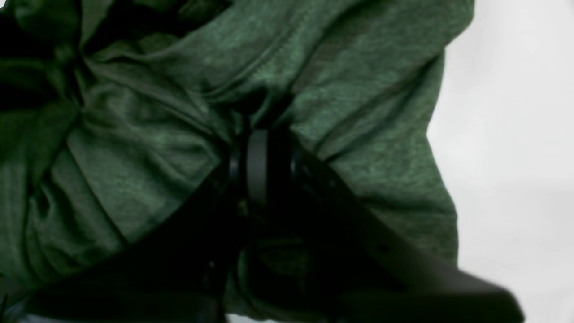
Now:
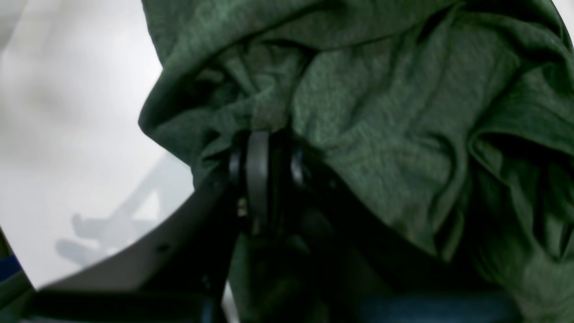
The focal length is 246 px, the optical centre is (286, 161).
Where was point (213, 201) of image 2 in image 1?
on the gripper
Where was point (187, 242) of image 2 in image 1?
on the gripper
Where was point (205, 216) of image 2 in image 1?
on the gripper
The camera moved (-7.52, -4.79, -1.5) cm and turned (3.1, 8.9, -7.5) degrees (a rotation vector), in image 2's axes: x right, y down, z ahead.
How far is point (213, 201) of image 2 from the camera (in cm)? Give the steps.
Same point in image 1: it moves with the camera, so can't triangulate
Depth ≈ 7.4 cm
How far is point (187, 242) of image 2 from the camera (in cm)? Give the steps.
Same point in image 1: it moves with the camera, so can't triangulate
Depth ≈ 5.8 cm
